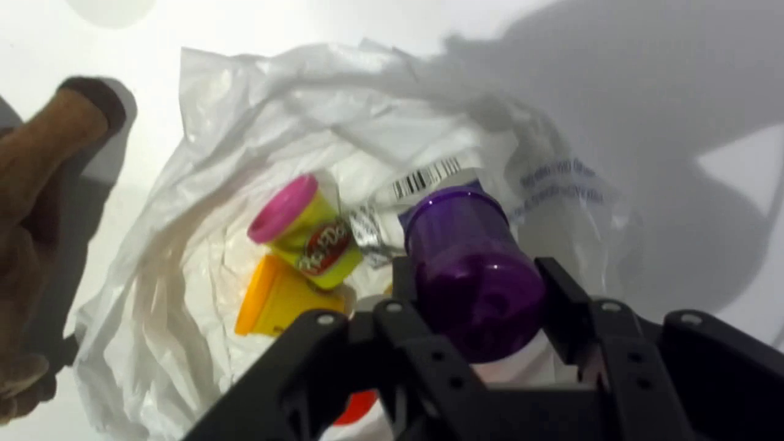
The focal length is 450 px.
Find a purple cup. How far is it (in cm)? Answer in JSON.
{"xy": [468, 288], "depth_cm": 14.7}
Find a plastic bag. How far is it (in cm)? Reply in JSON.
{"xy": [343, 92], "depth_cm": 21.9}
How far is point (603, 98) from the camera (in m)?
0.281
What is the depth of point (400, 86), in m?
0.218
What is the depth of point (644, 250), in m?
0.316
